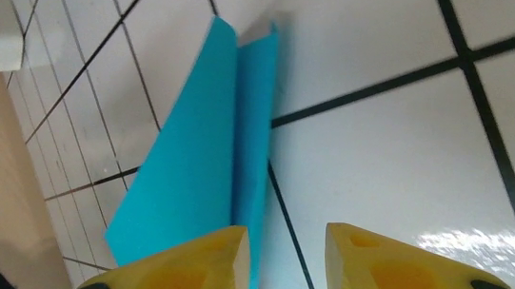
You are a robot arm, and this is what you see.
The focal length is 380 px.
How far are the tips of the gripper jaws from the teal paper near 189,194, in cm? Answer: It measures 7.0 centimetres.
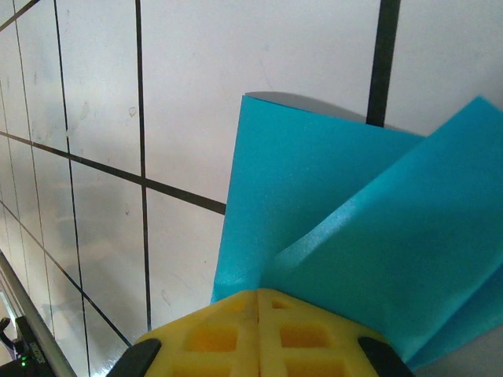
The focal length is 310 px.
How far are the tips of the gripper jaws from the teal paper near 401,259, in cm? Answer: It measures 4.7 centimetres.
